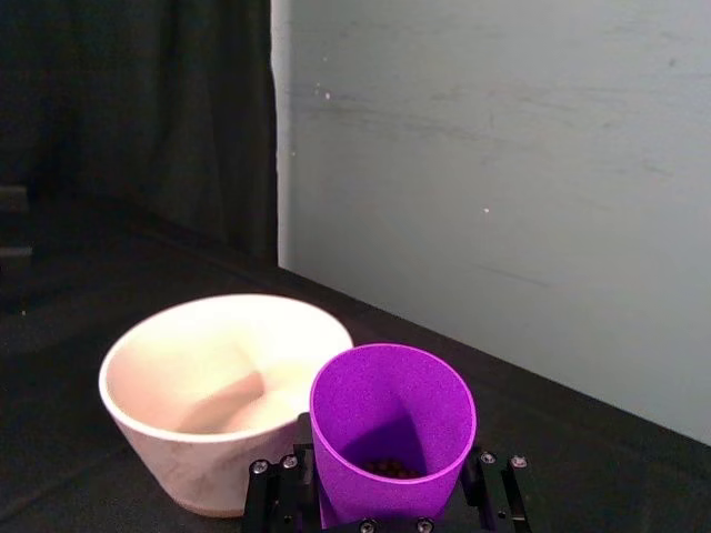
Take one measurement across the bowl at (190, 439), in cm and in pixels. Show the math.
True size ≈ 12.8 cm
Edges: (145, 464), (295, 300)
Size in the image = √((295 − 145)² + (464 − 300)²) = 222 px
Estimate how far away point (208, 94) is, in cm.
78.9
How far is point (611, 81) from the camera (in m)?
0.526
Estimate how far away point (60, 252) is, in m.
0.520
